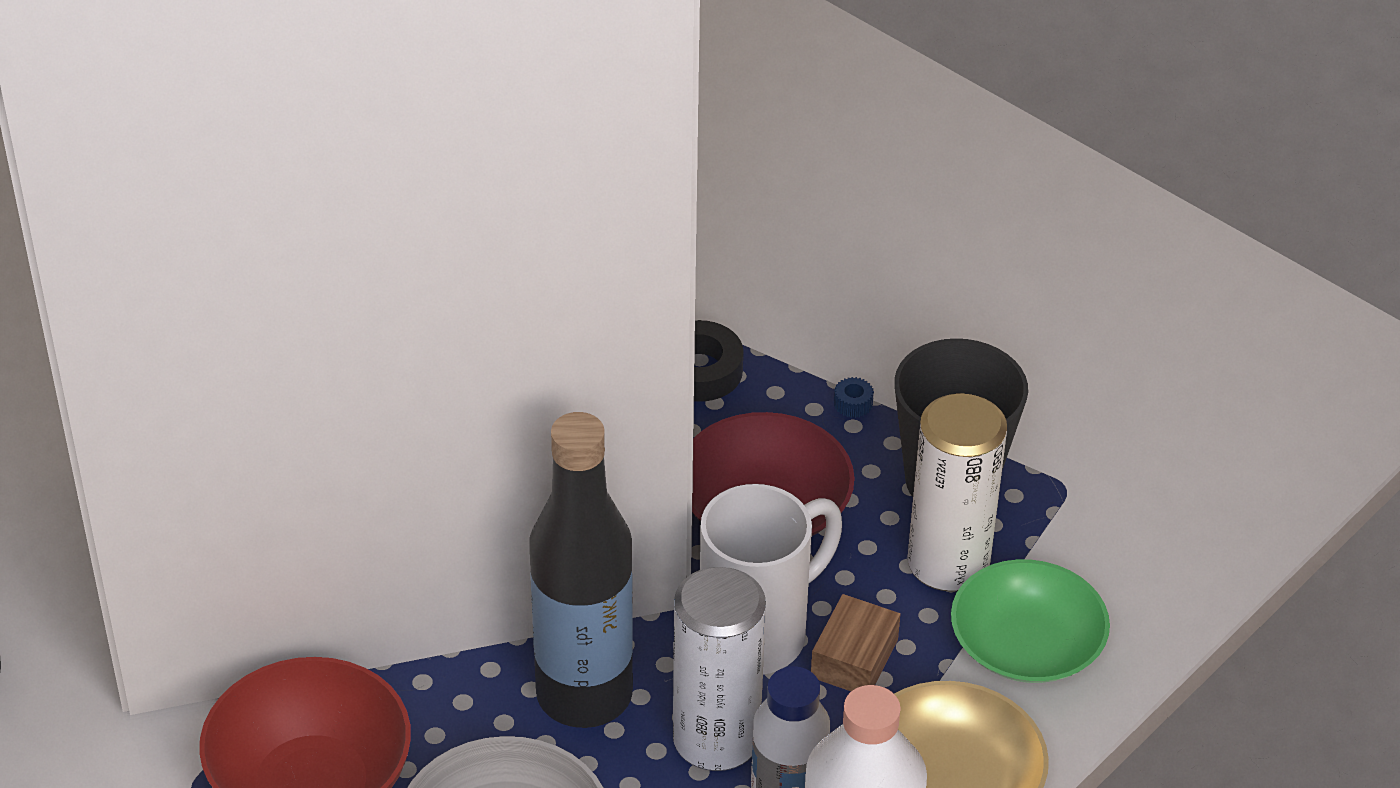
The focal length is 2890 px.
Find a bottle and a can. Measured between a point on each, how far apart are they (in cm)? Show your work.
Bottle: pixel (581, 584), depth ≈ 167.0 cm
Can: pixel (956, 489), depth ≈ 177.3 cm
Difference across the image ≈ 23.2 cm
Depth difference = 177.3 − 167.0 = 10.3 cm
Distance = √(difference across the image² + depth difference²) = √(23.2² + 10.3²) = 25.4 cm
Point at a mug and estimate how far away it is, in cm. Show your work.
Location: (779, 540)
Opposite edges: (700, 554), (807, 591)
Span in pixels = √((807 − 700)² + (591 − 554)²) = 113 px
Real span ≈ 7.2 cm
Depth = focal length × real span ÷ span in pixels = 2890 × 7.2 ÷ 113 = 184.1 cm
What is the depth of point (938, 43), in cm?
366.6
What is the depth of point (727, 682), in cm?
167.9
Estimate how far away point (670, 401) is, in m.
1.696
